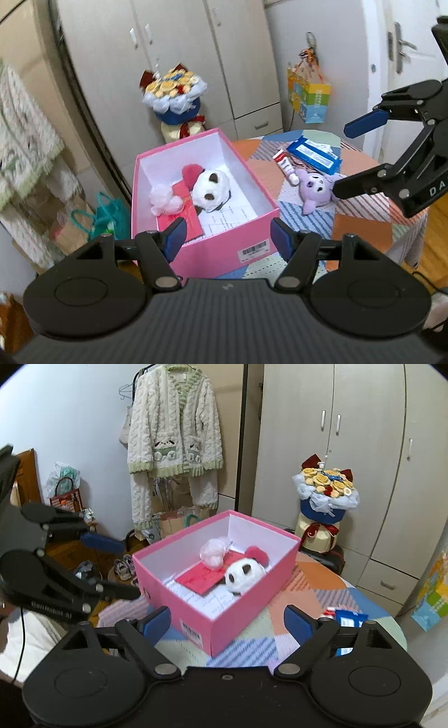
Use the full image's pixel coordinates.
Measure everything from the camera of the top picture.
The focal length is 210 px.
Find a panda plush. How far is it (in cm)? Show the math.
Pixel: (211, 192)
Endpoints: (202, 210), (221, 170)
Apparent span = sqrt((221 - 202)^2 + (210 - 170)^2) = 44 px
True span: about 8.7 cm
Distance = focal length * true span / apparent span = 210 * 8.7 / 44 = 41.5 cm
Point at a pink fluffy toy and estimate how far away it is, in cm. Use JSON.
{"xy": [164, 200], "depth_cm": 38.8}
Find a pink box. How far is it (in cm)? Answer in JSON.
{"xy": [224, 252], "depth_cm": 26.8}
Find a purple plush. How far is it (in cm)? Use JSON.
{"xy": [314, 191], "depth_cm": 37.2}
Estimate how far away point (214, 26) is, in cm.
87.0
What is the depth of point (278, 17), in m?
0.901
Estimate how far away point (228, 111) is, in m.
1.147
